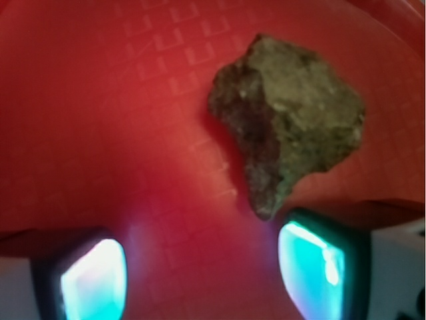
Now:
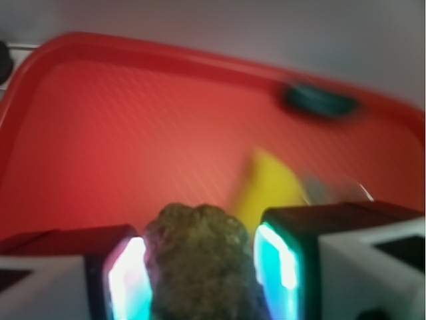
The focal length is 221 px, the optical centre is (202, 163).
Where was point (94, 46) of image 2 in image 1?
out of view
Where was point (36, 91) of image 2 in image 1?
out of view
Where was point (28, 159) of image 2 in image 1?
out of view
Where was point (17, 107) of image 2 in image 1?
out of view
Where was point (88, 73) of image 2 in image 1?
out of view
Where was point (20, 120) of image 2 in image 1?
out of view
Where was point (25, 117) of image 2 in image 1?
out of view
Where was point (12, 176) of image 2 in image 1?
out of view
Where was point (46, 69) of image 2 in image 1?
out of view
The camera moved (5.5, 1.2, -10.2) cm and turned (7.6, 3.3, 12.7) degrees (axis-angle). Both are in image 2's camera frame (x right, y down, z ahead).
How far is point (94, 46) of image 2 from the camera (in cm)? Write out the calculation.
Match in image 1: out of view, so can't triangulate
Estimated depth ~ 18.0 cm
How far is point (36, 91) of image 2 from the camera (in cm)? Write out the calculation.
Match in image 1: out of view, so can't triangulate
Estimated depth ~ 17.3 cm
